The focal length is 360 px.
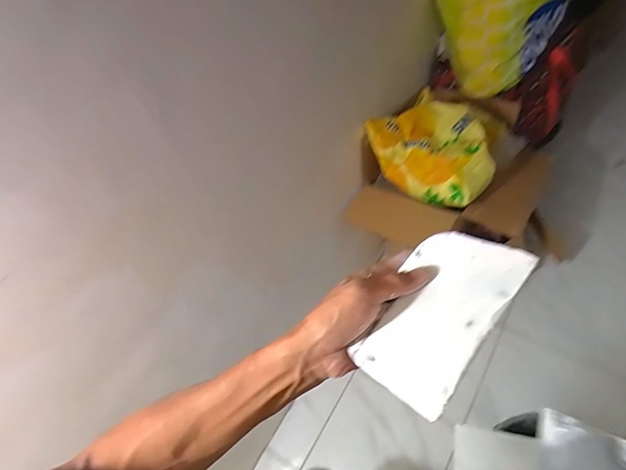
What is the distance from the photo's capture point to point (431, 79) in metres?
1.365

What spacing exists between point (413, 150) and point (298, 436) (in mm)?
1019

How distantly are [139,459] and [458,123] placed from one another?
1.127m

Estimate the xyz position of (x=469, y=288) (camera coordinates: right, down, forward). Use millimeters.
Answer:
(124, 42, 288)

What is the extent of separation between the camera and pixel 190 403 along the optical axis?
321 mm

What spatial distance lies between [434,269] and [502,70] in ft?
3.797

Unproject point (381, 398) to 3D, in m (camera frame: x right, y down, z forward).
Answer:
(0.239, 0.569, 1.270)

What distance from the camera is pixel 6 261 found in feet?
1.531

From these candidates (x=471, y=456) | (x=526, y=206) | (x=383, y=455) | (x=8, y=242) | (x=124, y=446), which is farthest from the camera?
(x=383, y=455)

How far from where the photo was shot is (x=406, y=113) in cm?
110.4

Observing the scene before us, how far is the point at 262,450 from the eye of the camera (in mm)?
1201

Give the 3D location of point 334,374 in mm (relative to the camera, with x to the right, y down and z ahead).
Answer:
(18, 117, 305)

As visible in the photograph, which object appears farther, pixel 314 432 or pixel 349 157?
pixel 314 432

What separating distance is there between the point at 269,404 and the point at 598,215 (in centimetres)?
157.2

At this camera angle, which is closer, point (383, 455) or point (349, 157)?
point (349, 157)

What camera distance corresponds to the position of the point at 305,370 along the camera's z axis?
30.2 centimetres

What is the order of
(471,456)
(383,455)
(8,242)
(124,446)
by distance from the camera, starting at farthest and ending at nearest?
(383,455) > (471,456) > (8,242) > (124,446)

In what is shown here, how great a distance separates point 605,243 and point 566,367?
1.633 feet

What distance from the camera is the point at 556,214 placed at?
4.530 ft

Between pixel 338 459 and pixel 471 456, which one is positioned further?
pixel 338 459

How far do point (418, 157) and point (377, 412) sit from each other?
2.847ft

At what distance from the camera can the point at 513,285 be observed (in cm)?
27.1

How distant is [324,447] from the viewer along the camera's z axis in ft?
4.101
